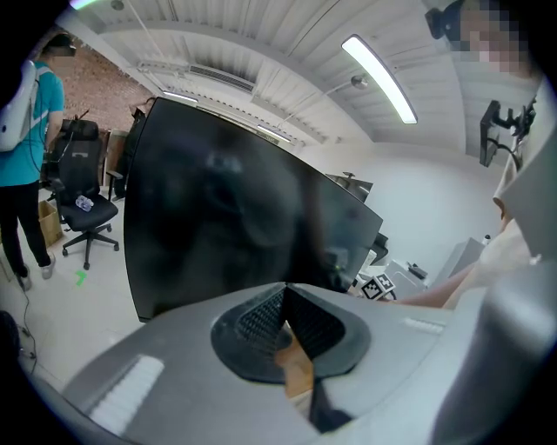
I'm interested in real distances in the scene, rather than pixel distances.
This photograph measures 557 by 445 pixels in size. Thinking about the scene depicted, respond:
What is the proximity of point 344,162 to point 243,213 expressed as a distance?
3213mm

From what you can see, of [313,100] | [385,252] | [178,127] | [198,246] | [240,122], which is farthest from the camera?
[240,122]

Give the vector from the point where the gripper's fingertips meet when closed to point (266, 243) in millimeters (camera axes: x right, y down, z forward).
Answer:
(-30, -15, 104)

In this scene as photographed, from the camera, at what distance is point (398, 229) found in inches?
59.22

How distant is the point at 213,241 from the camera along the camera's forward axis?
0.176 m

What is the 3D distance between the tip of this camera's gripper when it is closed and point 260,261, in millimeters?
117

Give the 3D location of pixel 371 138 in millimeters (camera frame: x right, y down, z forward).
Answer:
(1759, -1583, 1989)

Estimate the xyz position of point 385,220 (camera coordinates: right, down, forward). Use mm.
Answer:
(1624, -1, 1714)

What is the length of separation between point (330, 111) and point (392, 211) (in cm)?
224.9

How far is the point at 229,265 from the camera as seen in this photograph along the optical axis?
0.197 metres

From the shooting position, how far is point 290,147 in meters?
4.734

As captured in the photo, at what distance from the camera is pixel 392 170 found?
5.592 feet

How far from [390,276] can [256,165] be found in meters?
1.019

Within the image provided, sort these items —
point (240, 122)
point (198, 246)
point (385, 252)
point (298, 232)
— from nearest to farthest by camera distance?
point (198, 246)
point (298, 232)
point (385, 252)
point (240, 122)

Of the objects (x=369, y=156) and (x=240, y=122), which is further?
(x=240, y=122)

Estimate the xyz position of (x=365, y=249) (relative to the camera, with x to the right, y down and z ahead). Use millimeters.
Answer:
(269, 94, 368)

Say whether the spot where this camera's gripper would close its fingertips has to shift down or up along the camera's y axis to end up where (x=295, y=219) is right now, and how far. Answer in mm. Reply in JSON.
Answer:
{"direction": "up", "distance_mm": 55}

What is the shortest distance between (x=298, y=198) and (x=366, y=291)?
1.221 ft

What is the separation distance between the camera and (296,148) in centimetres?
468.7

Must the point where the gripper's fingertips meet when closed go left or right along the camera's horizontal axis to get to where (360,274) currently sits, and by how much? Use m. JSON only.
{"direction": "right", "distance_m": 0.640}

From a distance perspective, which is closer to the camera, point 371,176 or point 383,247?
point 383,247

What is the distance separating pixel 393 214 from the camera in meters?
1.608

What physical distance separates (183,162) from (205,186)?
1.66 inches

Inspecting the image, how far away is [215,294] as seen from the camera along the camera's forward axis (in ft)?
0.655

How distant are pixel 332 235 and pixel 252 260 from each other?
17.8 centimetres

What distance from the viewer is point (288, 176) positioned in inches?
7.74

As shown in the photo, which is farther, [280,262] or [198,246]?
[280,262]
